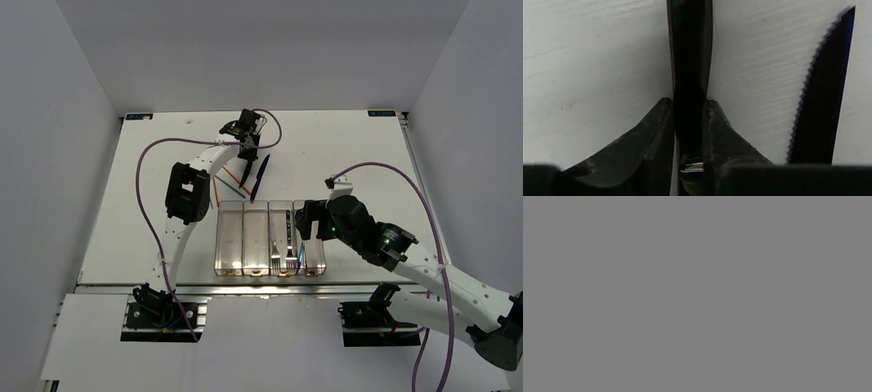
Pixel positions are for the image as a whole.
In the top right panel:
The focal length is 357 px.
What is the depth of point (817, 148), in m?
0.154
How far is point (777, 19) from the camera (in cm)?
13.9
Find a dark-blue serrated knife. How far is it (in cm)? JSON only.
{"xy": [822, 92], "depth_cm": 14.6}
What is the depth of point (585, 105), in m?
0.148
